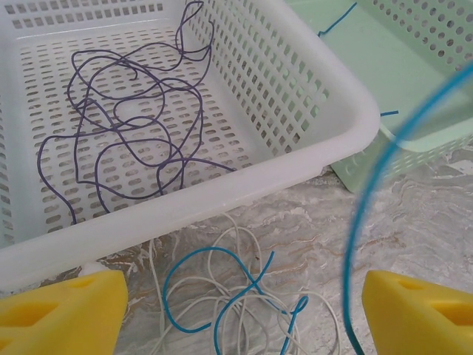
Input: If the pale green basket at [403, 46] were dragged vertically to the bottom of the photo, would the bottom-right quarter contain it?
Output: Yes
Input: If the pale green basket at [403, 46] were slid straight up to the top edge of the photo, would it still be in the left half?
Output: No
